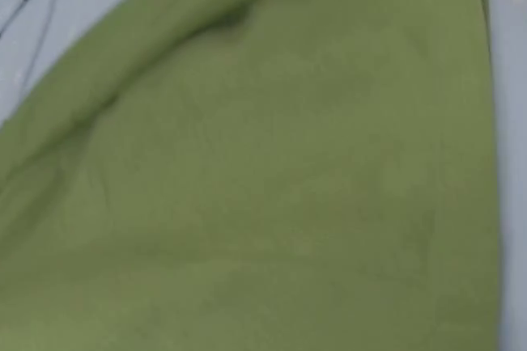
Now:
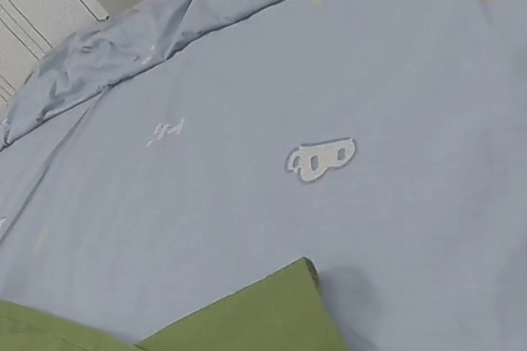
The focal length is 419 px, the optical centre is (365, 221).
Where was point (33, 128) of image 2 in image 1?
[19, 7]
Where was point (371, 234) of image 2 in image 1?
out of view
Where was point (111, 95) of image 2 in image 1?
out of view
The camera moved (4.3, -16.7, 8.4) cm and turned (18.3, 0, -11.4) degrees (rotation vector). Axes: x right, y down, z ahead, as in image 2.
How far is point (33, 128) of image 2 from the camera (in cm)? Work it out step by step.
Match in image 1: (19, 7)
Lens distortion: too large to triangulate
Depth by eye ≈ 78.4 cm
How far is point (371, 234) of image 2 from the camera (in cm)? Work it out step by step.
Match in image 1: out of view, so can't triangulate
Depth by eye ≈ 21.7 cm
